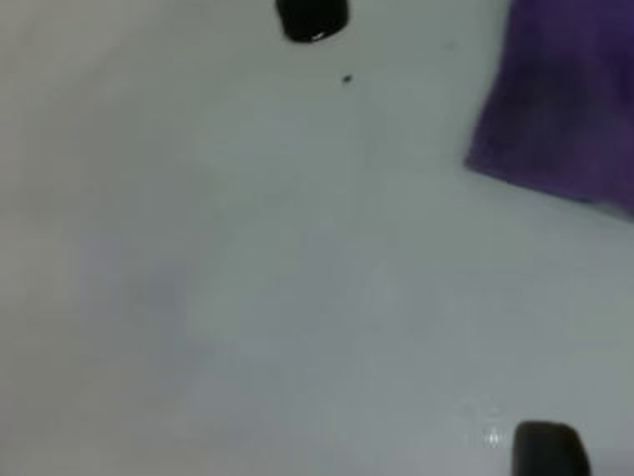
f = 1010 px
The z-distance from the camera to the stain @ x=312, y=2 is fifty-three centimetres.
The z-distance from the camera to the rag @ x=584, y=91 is forty-nine centimetres.
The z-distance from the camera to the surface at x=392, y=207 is fifty centimetres.
